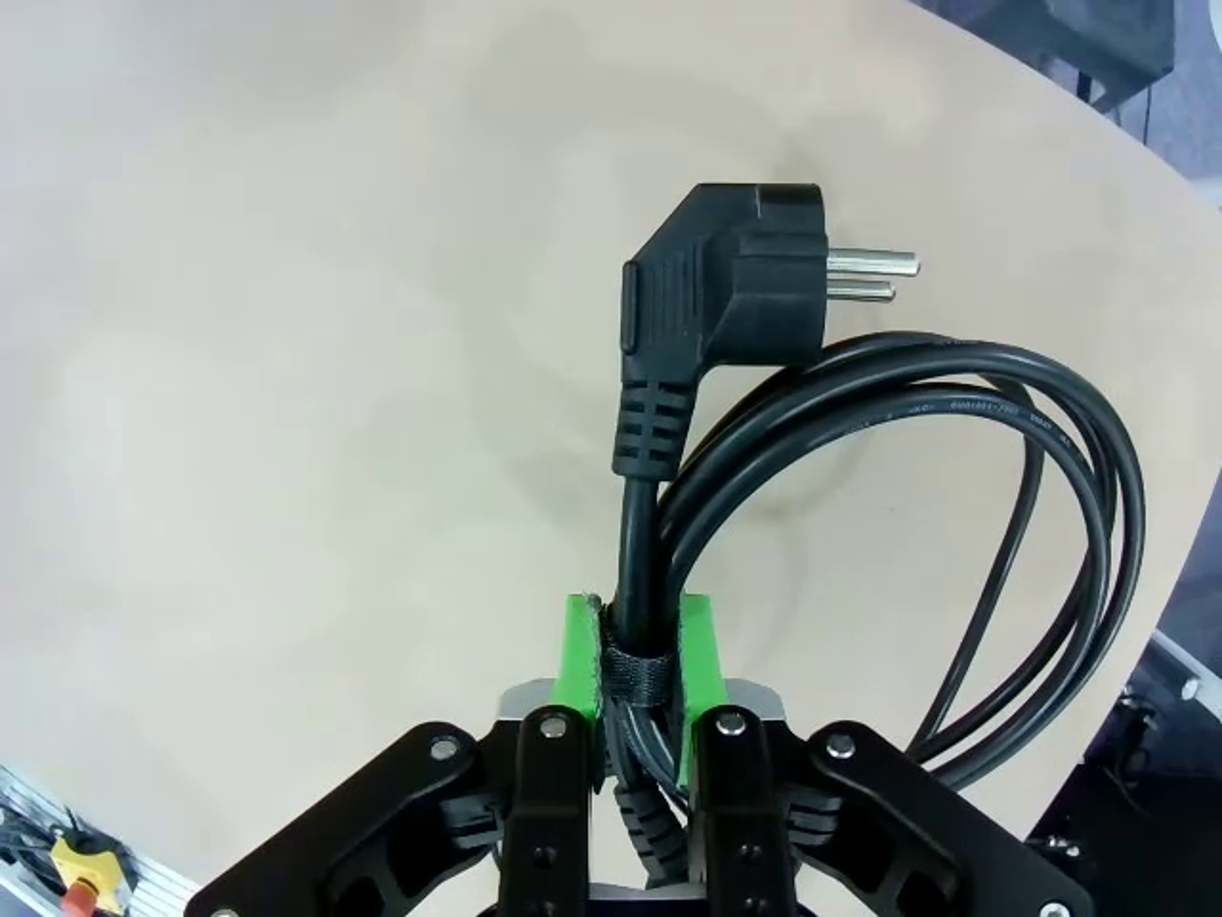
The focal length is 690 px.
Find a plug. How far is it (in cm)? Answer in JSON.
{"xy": [728, 287], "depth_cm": 11.2}
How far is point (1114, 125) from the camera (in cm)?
22.6
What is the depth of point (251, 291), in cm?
26.1
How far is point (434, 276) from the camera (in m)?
0.258
